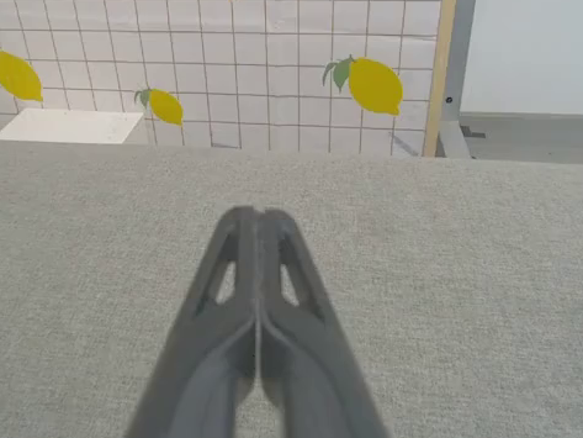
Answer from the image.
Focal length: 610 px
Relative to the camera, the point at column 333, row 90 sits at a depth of 90.7 cm.
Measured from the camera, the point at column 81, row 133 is 89.9 cm away.
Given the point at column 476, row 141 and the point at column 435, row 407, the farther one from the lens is the point at column 476, row 141.
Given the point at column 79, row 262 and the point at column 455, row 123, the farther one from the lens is the point at column 455, row 123.
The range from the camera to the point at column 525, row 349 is 28.1 cm.
